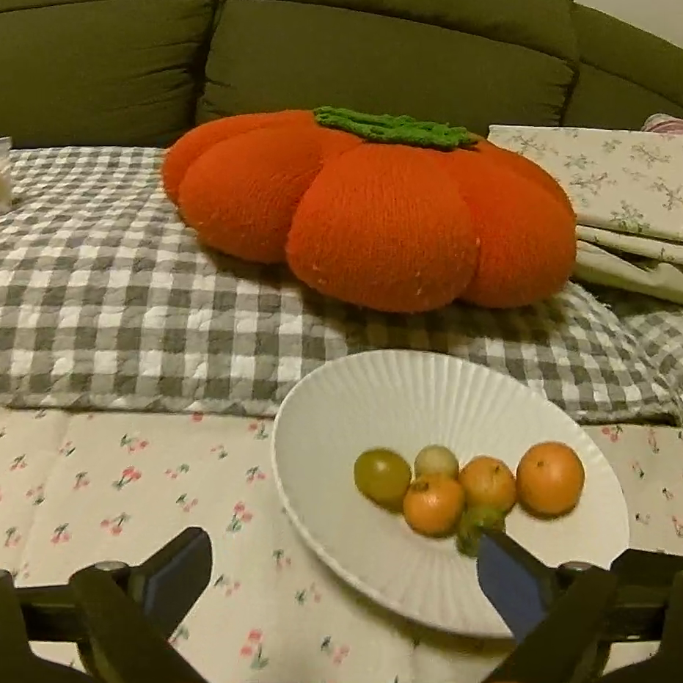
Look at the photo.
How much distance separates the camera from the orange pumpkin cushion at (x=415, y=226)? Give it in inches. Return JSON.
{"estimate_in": 12.9}

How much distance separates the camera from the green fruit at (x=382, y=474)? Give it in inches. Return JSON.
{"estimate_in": 11.3}

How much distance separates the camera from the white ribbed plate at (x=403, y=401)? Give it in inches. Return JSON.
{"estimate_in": 13.8}

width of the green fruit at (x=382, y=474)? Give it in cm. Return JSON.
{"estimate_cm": 3.1}

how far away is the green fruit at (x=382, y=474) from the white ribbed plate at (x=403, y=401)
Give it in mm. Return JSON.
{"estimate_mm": 75}

